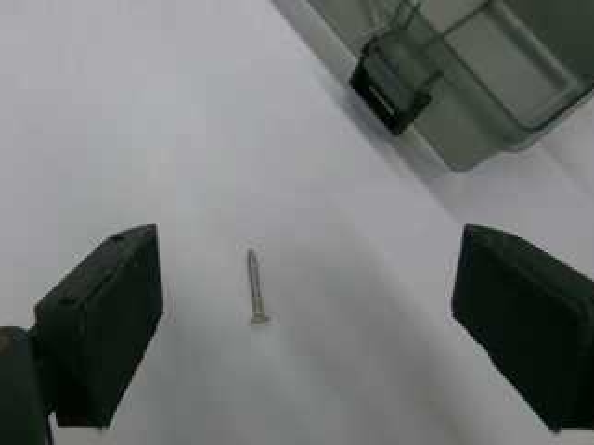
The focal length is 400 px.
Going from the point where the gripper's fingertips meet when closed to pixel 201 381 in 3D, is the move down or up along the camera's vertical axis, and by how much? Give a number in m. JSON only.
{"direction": "down", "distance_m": 0.045}

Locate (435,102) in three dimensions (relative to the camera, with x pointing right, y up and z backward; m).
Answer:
(0.042, 0.036, -0.125)

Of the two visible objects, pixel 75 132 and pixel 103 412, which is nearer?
pixel 103 412

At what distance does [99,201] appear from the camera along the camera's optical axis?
0.446 ft

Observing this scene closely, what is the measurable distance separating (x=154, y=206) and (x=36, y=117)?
2.19 inches

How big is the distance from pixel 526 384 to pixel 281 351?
75mm

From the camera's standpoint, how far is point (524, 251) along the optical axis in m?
0.08

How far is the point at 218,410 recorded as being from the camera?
12.7 cm

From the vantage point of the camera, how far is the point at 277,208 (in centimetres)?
14.1

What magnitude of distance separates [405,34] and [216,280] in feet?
0.31

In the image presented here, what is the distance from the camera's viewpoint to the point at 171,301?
0.433ft

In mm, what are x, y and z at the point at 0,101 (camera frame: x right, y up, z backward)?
(-108, 44, -139)

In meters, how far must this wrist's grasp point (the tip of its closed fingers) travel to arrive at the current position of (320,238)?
0.03

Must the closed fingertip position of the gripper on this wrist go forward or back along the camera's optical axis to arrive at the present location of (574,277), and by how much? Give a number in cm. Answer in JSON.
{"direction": "back", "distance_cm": 4.1}

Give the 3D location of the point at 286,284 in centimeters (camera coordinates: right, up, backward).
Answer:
(-0.4, -2.1, -13.7)

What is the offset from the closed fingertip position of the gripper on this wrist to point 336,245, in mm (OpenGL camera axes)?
(12, -2, -28)

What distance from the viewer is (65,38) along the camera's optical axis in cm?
14.6

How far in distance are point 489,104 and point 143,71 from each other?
4.59 inches

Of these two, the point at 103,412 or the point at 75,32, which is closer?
the point at 103,412

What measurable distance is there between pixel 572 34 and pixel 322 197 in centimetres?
10.6

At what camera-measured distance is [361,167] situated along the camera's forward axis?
0.15m

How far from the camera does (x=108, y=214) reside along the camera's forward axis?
0.444ft

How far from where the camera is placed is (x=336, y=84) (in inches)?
6.00

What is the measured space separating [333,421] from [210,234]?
7.3cm
